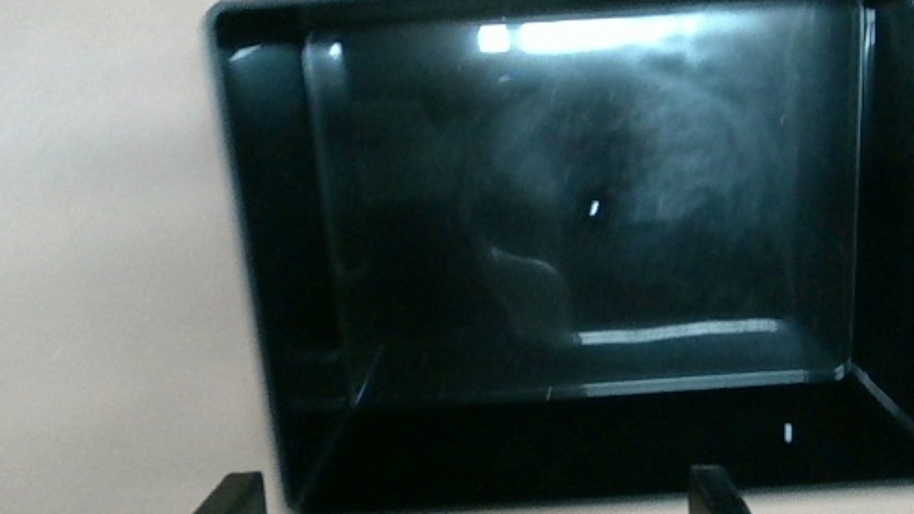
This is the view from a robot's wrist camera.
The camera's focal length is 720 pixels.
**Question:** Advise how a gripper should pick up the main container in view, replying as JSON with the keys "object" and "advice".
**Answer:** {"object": "black bin", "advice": "Grip one of the side walls by its rim and lift slowly, keeping it level."}

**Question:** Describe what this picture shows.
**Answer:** A glossy black open container, seen from above, sits on a pale surface, with the dark tips of a gripper at the bottom edge.

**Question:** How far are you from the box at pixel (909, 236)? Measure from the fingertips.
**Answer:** 28 centimetres

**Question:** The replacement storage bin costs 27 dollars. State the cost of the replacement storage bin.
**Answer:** The replacement storage bin costs 27 dollars.

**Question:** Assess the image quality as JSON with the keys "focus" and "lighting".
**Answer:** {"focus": "slightly soft and grainy", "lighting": "uneven, with bright reflections on shiny dark plastic"}

